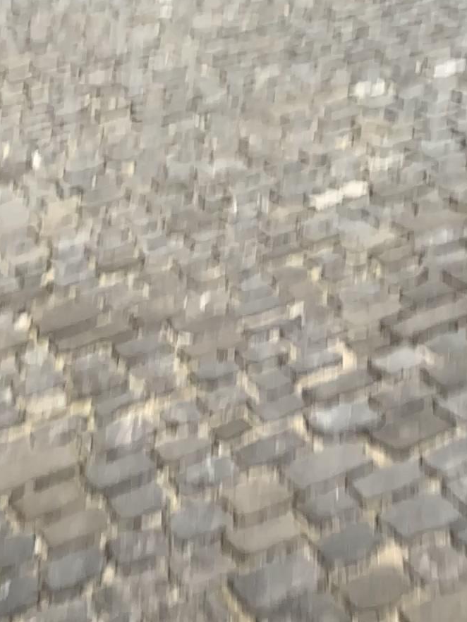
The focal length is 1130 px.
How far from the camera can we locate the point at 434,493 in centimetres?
219

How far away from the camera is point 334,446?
2389mm

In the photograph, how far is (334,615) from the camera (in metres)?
1.93

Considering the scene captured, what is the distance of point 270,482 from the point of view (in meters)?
2.30

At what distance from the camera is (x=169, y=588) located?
2.06 m

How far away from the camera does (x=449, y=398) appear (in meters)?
2.48

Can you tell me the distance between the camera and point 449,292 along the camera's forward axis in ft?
9.62
